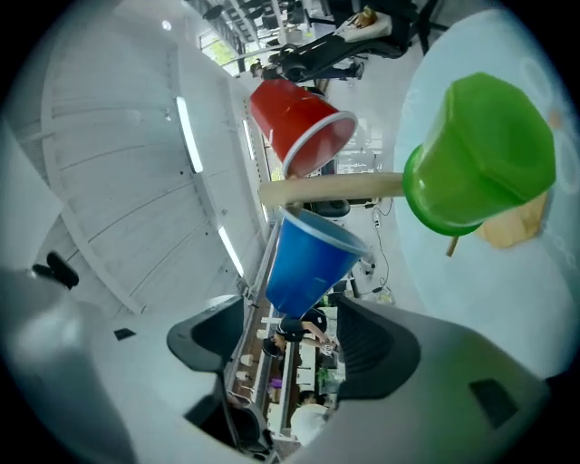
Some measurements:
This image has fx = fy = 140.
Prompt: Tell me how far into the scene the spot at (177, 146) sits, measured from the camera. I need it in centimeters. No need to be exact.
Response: I'd say 170cm.

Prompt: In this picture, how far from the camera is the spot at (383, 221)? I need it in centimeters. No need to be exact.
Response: Close to 177cm.

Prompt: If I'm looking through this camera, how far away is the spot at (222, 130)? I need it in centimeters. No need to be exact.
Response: Roughly 292cm.

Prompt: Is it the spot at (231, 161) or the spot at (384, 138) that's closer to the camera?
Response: The spot at (384, 138) is nearer.

